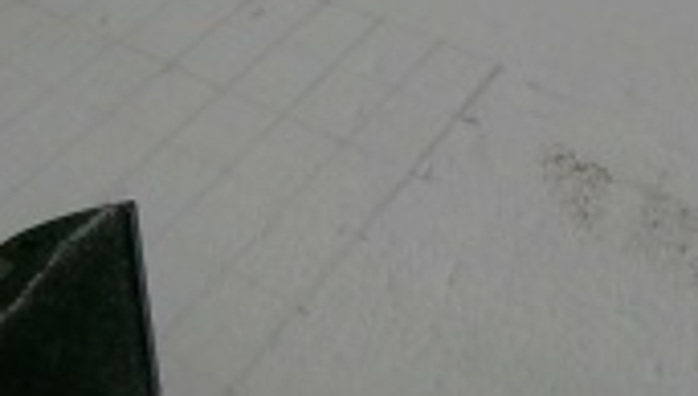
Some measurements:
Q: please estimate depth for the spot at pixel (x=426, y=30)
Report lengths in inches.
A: 10.1
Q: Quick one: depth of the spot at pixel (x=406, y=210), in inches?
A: 8.3
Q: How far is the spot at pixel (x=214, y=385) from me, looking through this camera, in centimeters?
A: 18.3
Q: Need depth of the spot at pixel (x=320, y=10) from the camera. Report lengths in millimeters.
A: 266
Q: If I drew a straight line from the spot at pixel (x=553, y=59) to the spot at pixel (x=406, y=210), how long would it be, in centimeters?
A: 7.0
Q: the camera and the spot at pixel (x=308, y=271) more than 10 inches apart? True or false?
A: False
